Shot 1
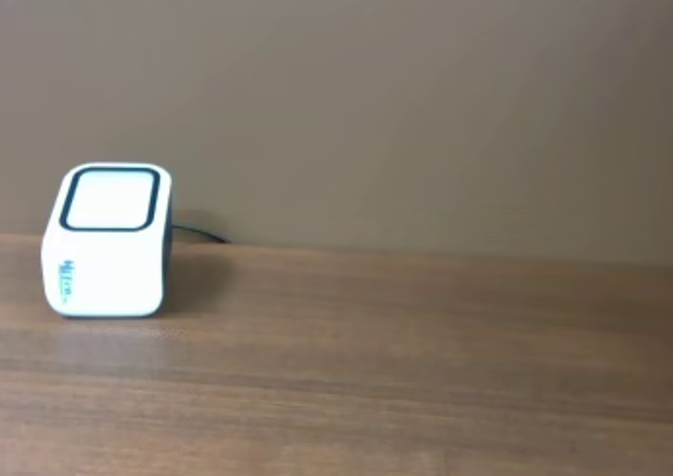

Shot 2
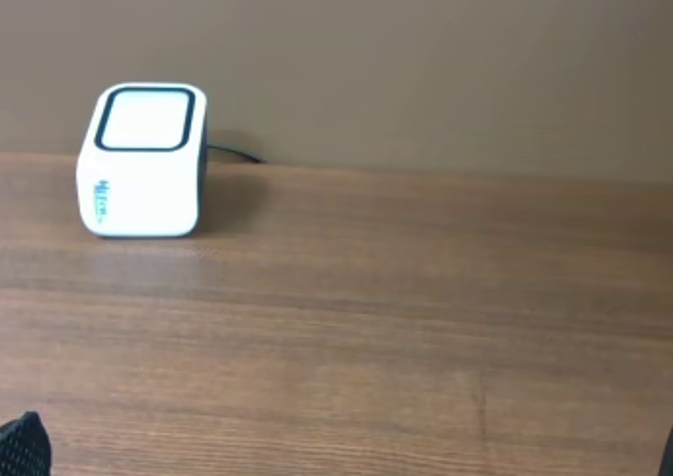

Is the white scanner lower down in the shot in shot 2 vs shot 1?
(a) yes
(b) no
b
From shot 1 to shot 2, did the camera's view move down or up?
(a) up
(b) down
b
